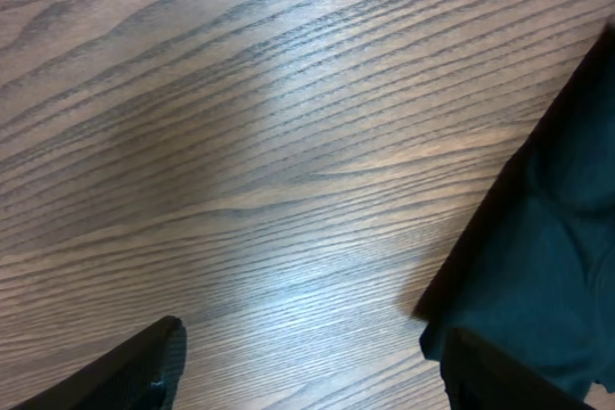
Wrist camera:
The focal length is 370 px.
Right or left: which way to slide the gripper toward the garment near (570,295)?
right
Approach-axis distance from fingertips to the garment near (570,295), please. In centimetres, please. Digits only.
14.9
